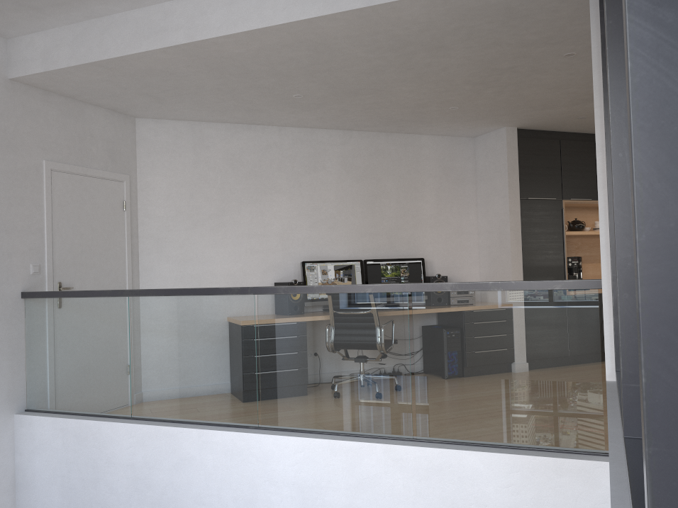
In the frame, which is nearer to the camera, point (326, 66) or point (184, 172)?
point (326, 66)

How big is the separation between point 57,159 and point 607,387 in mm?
4391

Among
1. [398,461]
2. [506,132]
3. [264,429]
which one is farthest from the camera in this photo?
[506,132]

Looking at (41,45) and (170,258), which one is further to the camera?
(170,258)

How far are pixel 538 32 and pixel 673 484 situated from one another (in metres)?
3.88

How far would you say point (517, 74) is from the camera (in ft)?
16.4

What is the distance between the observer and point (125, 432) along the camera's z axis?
426cm

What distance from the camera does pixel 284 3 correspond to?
12.5 ft

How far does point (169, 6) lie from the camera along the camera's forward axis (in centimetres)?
415

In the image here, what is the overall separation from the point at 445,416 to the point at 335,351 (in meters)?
0.75

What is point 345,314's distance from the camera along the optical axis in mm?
3755

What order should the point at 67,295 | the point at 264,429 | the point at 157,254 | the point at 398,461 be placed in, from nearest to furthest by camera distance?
the point at 398,461
the point at 264,429
the point at 67,295
the point at 157,254

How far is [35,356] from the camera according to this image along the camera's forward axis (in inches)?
186

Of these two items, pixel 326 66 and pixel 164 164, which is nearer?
pixel 326 66

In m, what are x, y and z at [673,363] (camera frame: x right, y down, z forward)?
(0.40, 0.13, 0.76)

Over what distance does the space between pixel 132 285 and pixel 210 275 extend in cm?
74

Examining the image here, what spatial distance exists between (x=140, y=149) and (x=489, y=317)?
3987mm

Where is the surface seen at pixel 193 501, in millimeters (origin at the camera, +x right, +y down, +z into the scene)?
(-934, 1587, 4041)

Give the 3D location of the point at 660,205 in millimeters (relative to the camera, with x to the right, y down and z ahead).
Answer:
(392, -60, 765)

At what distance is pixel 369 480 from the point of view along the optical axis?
358 cm

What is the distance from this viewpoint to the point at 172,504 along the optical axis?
4.10 meters

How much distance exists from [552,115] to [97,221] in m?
4.54

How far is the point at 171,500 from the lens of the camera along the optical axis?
4.11m
